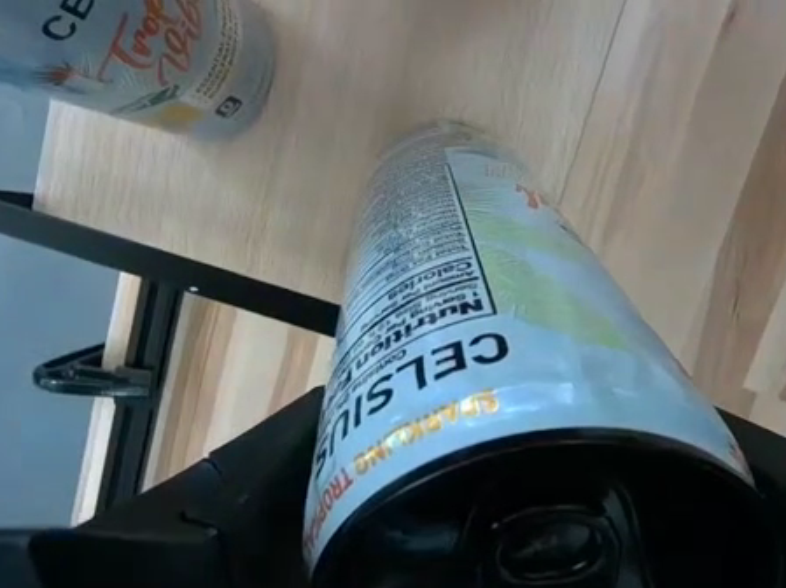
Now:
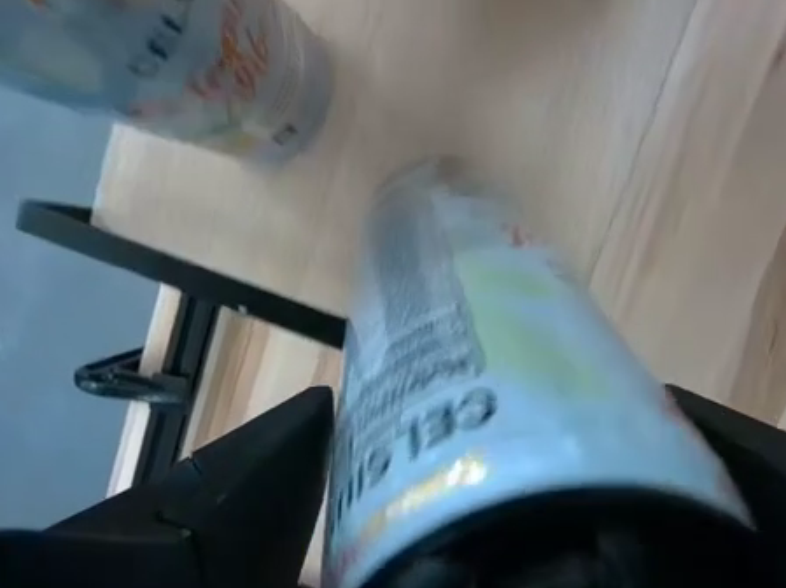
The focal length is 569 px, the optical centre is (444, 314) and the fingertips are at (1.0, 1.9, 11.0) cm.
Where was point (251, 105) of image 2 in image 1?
[186, 73]
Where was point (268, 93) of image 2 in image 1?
[203, 60]
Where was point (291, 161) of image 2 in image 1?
[238, 136]
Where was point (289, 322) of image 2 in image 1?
[255, 306]
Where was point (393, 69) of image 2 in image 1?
[338, 35]
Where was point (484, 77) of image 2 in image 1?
[431, 42]
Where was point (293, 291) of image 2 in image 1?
[251, 270]
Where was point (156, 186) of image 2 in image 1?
[100, 167]
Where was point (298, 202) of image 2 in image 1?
[247, 177]
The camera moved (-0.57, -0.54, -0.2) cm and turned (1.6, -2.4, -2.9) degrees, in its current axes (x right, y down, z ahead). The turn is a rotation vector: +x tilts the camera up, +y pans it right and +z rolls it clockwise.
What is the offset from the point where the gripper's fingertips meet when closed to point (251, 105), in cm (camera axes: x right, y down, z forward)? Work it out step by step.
Match in image 1: (186, 73)
Lens distortion: small
Corrected for the turn = (186, 73) rotated by (-1.6, 2.4, 2.9) degrees = (229, 84)
Parallax in x = 229 - 251 = -22 px
Pixels from centre = 229 - 444 = -215 px
Depth = (focal length · move right - pixels from centre · move ahead) / parallax = (569 · (-0.57) - (-215) · (-0.2)) / (-22) = (-324.33 - 43) / (-22) = -367.33 / (-22) = 16.7 cm
Right of the camera = (x - centre x) · depth / focal length = (251 - 444) · 16.7 / 569 = -5.7 cm
Down from the camera = (y - centre y) · depth / focal length = (105 - 314) · 16.7 / 569 = -6.1 cm
From the fingertips = (right, down, depth) - fingertips = (-5.7, -6.1, 16.7) - (1.0, 1.9, 11.0) = (-6.7, -8.0, 5.7) cm
Would closing now pinch that exact spot? no
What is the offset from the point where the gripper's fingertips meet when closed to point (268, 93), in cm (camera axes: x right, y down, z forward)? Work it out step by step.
Match in image 1: (203, 60)
Lens distortion: small
Corrected for the turn = (203, 60) rotated by (-1.6, 2.4, 2.9) degrees = (246, 72)
Parallax in x = 246 - 268 = -22 px
Pixels from centre = 246 - 444 = -198 px
Depth = (focal length · move right - pixels from centre · move ahead) / parallax = (569 · (-0.57) - (-198) · (-0.2)) / (-22) = (-324.33 - 39.6) / (-22) = -363.93 / (-22) = 16.5 cm
Right of the camera = (x - centre x) · depth / focal length = (268 - 444) · 16.5 / 569 = -5.1 cm
Down from the camera = (y - centre y) · depth / focal length = (93 - 314) · 16.5 / 569 = -6.4 cm
From the fingertips = (right, down, depth) - fingertips = (-5.1, -6.4, 16.5) - (1.0, 1.9, 11.0) = (-6.1, -8.3, 5.5) cm
Would closing now pinch that exact spot? no
